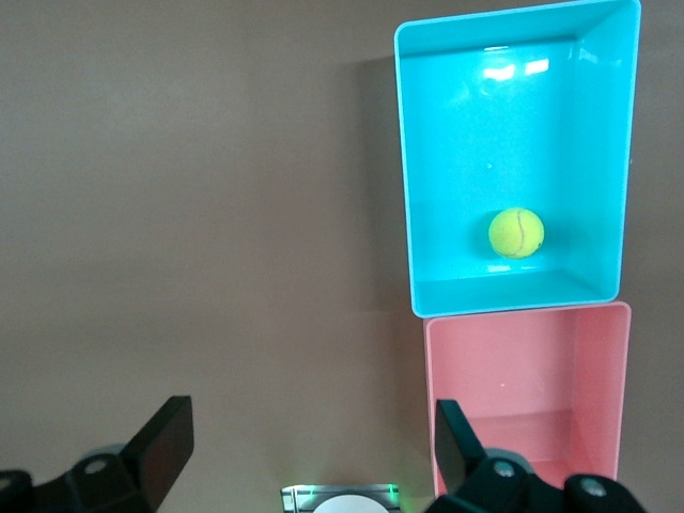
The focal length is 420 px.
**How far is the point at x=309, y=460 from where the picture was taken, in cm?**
Roughly 66.6 centimeters.

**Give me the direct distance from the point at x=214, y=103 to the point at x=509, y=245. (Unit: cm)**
Roughly 41.1 centimeters.

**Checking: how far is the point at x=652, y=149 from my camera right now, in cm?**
Roughly 52.5 centimeters.

